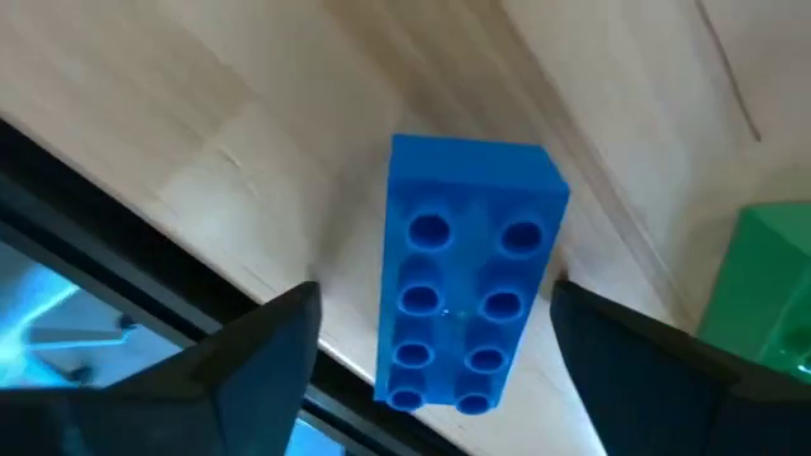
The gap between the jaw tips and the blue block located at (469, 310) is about 2.2 cm.
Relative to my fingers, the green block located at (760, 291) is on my right.
